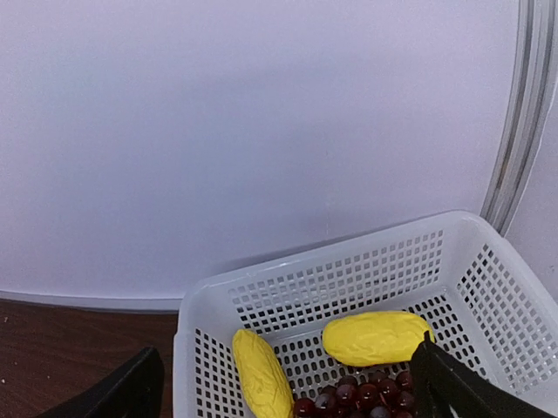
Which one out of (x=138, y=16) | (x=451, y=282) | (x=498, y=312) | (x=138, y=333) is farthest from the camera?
(x=138, y=333)

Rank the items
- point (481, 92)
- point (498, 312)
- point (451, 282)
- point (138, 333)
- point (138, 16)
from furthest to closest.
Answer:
point (138, 333) > point (451, 282) > point (498, 312) > point (481, 92) > point (138, 16)

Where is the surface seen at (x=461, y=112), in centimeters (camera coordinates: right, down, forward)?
(16.7, -8.9, 23.3)

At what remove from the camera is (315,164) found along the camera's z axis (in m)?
0.272

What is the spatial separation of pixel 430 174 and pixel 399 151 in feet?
0.157

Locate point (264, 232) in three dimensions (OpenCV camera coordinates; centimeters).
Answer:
(-2.0, 2.7, 32.3)

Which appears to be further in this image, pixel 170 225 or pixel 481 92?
pixel 170 225

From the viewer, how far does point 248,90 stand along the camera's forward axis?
226mm

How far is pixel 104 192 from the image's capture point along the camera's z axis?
11.39 inches

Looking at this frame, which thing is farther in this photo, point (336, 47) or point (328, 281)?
point (328, 281)

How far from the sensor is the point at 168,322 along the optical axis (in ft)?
1.247

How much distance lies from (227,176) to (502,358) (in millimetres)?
357

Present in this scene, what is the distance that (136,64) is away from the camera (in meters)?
0.206

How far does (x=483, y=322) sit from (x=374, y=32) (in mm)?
326

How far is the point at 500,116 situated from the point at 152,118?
33.6 centimetres

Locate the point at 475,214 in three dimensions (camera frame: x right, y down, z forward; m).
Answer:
(0.234, 0.009, 0.309)

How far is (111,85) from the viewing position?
0.708 ft

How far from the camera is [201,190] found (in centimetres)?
28.9

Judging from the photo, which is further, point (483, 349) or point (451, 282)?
point (451, 282)

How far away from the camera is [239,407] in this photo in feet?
0.838

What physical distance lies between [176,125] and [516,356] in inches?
16.21

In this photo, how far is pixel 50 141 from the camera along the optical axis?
24.5 cm

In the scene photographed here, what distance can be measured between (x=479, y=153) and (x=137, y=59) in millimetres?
338
